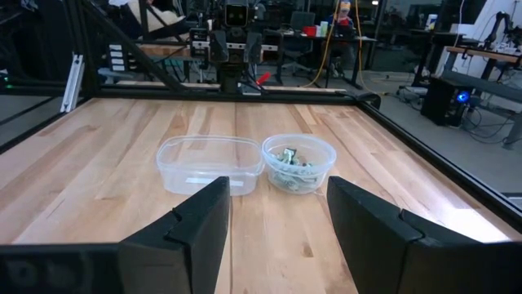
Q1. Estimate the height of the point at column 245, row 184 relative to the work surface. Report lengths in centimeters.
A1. 1.7

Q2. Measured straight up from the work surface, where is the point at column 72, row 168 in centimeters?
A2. 0.0

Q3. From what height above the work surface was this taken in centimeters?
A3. 23.0

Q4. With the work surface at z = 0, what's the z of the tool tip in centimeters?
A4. 16.3

